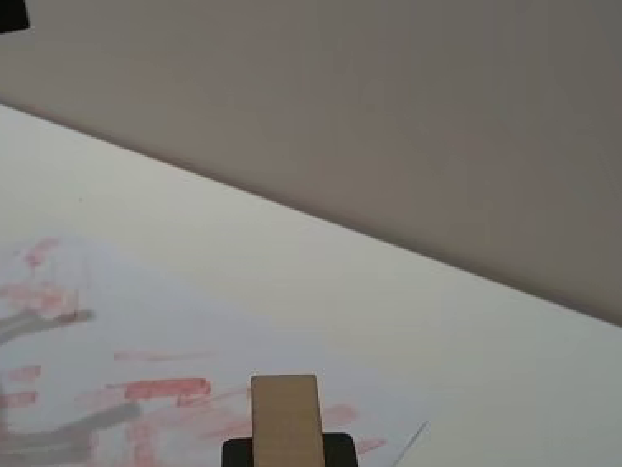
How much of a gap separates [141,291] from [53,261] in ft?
0.220

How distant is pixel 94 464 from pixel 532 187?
292mm

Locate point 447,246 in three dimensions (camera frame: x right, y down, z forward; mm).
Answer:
(91, 10, 440)

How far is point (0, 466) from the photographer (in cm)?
26.0

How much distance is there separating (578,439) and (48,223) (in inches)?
13.79

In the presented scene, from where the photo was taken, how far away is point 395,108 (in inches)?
16.93

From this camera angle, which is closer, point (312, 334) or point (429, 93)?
point (312, 334)

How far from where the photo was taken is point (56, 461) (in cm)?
26.5

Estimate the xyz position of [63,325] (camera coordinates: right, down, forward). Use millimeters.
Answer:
(-135, 50, 344)

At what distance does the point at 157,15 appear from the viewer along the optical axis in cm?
50.5

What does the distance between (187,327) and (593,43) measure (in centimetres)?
26.7

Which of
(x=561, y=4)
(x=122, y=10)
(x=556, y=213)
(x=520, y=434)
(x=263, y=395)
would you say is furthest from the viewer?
(x=122, y=10)

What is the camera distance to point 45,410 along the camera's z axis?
0.951 feet

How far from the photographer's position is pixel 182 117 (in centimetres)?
52.4

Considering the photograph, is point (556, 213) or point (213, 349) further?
point (556, 213)

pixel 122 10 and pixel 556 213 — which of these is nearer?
pixel 556 213

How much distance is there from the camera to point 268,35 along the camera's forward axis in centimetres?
46.1

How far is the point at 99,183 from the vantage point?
495 millimetres

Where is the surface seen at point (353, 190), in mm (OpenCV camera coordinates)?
(30, -29, 464)

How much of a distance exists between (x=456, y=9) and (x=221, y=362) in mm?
244

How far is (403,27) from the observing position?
411 mm

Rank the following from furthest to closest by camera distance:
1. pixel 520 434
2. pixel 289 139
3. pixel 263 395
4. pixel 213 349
pixel 289 139 > pixel 213 349 > pixel 520 434 > pixel 263 395

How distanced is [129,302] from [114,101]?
9.96 inches
